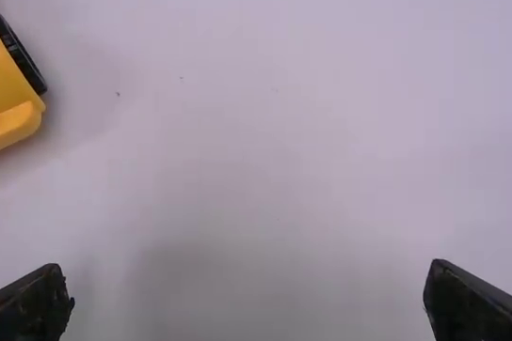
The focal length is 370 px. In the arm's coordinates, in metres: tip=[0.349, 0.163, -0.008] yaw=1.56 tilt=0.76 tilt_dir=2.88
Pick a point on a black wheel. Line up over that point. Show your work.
Black wheel: pixel (13, 45)
Spot straight below the gripper: (227, 276)
Gap right in the image ≈ -0.065 m
Gap up in the image ≈ 0.062 m
Image right, in the arm's axes = (cos(yaw), sin(yaw)) = (cos(1.56), sin(1.56)) = (0.011, 1.000)
Image up, in the arm's axes = (-sin(yaw), cos(yaw)) = (-1.000, 0.011)
Move = gap right × image right + gap up × image up = -0.065 × (0.011, 1.000) + 0.062 × (-1.000, 0.011) = (-0.063, -0.064) m
New position = tip + move = (0.349, 0.163) + (-0.063, -0.064) = (0.286, 0.099) m
Distance to move = √((-0.063)² + (-0.064)²) = 0.090 m
Lined up before the move (within 0.02 m)? 0.090 ≥ 0.02, so no
